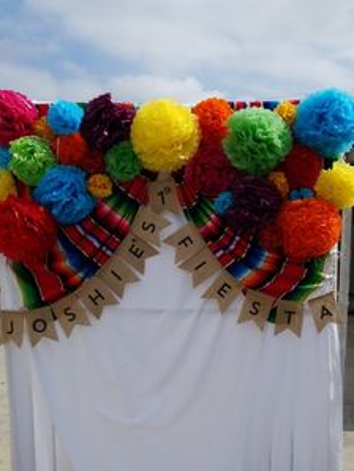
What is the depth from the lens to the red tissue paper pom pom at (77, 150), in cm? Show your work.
Edges: (57, 136), (92, 173)
Real size across the view ~ 25.6 cm
Apparent size = sqrt((92 - 57)**2 + (173 - 136)**2) = 51 px
Focal length ~ 630 px
Distance = focal length * real size / apparent size = 630 * 25.6 / 51 = 316.2 cm
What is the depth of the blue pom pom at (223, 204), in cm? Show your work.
Edges: (223, 192), (223, 215)
Real size across the view ~ 11.6 cm
Apparent size = 215 - 192 = 23 px
Distance = focal length * real size / apparent size = 630 * 11.6 / 23 = 317.7 cm
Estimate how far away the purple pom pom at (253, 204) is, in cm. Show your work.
Edges: (253, 176), (253, 233)
Real size across the view ~ 28.0 cm
Apparent size = 233 - 176 = 57 px
Distance = focal length * real size / apparent size = 630 * 28.0 / 57 = 309.5 cm
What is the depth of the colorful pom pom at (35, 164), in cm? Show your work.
Edges: (32, 135), (32, 187)
Real size across the view ~ 25.5 cm
Apparent size = 187 - 135 = 52 px
Distance = focal length * real size / apparent size = 630 * 25.5 / 52 = 308.9 cm
